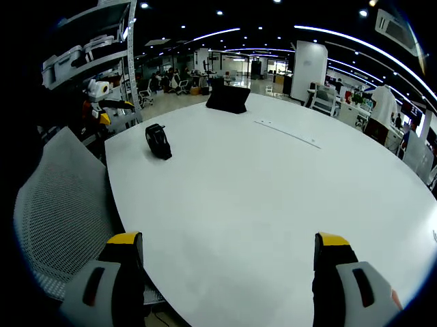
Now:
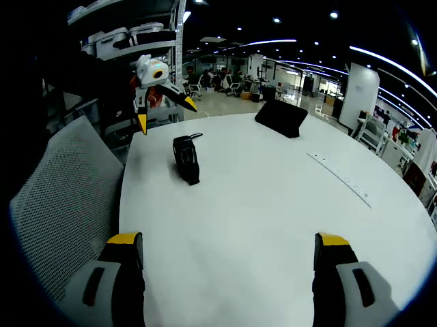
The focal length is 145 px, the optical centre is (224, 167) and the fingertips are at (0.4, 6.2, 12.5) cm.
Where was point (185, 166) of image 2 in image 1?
[159, 146]
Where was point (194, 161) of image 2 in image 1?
[165, 141]
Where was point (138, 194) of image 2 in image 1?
[126, 185]
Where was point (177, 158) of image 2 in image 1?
[151, 143]
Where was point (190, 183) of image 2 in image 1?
[165, 158]
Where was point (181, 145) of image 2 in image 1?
[153, 130]
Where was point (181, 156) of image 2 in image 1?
[155, 138]
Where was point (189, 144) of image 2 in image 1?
[159, 128]
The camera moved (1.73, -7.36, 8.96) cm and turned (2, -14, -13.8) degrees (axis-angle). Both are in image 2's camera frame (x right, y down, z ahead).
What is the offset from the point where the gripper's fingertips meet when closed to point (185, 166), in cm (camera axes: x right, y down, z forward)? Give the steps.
In image 1: (159, 146)
Lens distortion: too large to triangulate
Depth ≈ 30.8 cm
Right of the camera = (x - centre x) * depth / focal length = (185 - 224) * 30.8 / 145 = -8.3 cm
Down from the camera = (y - centre y) * depth / focal length = (166 - 167) * 30.8 / 145 = -0.2 cm
Offset = (right, down, depth) - fingertips = (-8.3, -0.2, 30.8) - (0.4, 6.2, 12.5) = (-8.7, -6.4, 18.3) cm
Between the fingers? no
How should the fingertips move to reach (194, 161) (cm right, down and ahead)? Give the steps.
In image 1: (165, 141)
Lens distortion: too large to triangulate
Depth ≈ 31.5 cm
Right of the camera ≈ -6.4 cm
Down from the camera ≈ -1.4 cm
Offset = (right, down, depth) - fingertips = (-6.4, -1.4, 31.5) - (0.4, 6.2, 12.5) = (-6.8, -7.6, 19.0) cm
Between the fingers? no
